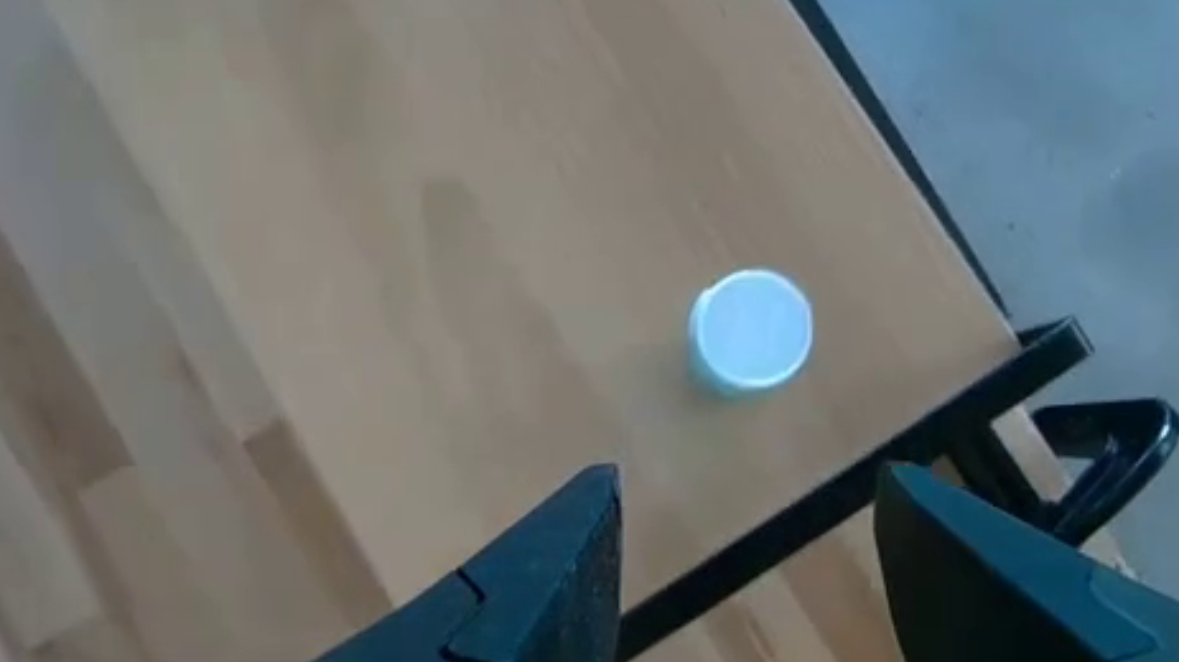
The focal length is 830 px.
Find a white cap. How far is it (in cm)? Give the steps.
Pixel: (749, 314)
Edge pixels: (749, 271), (749, 393)
Size in the image = 393 − 271 = 122 px
Actual size ≈ 2.7 cm
Distance = focal length × actual size ÷ size in the image = 830 × 2.7 ÷ 122 = 18.4 cm
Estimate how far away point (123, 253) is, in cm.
38.6
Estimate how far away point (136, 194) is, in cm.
39.0
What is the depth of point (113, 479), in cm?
37.3
